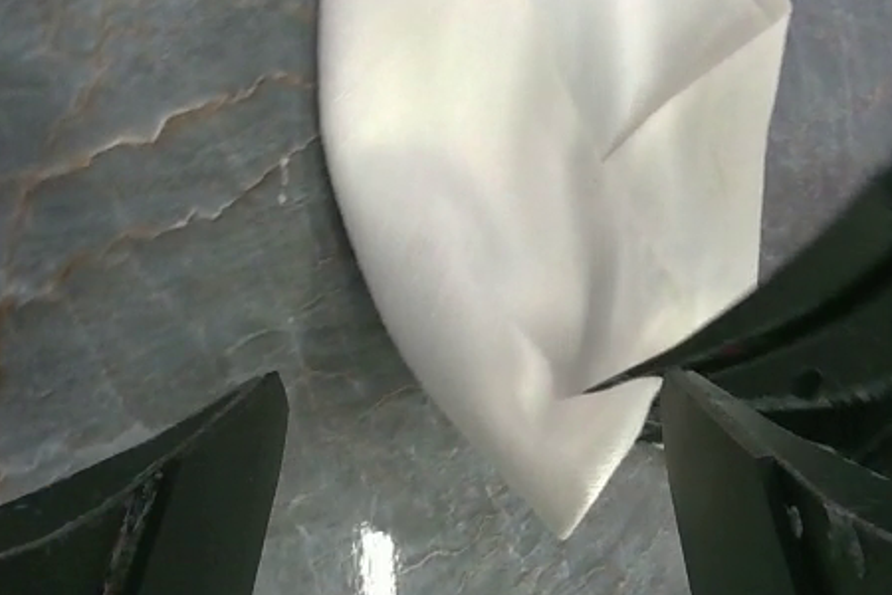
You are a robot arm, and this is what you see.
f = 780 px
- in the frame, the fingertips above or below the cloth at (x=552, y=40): below
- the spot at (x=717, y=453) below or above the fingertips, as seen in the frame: below
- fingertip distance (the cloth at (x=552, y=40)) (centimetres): 16.4
